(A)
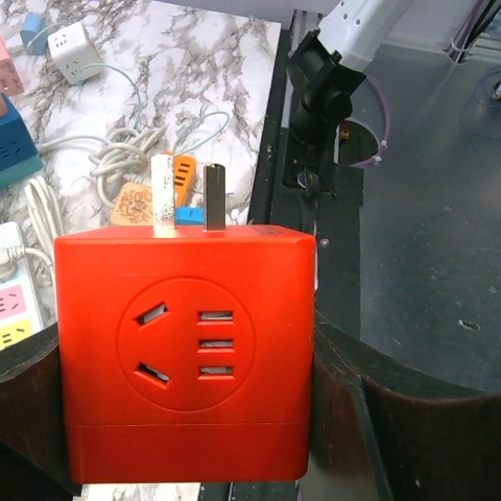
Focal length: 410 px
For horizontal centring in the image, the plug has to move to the right.
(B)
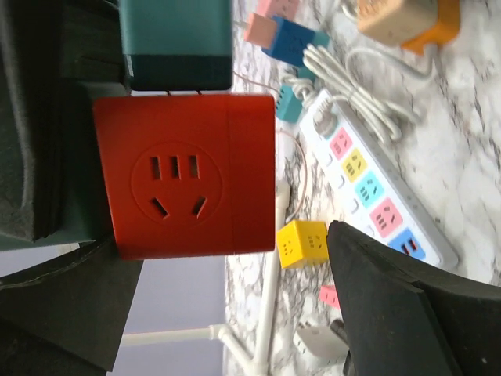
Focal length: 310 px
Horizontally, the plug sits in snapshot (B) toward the right.
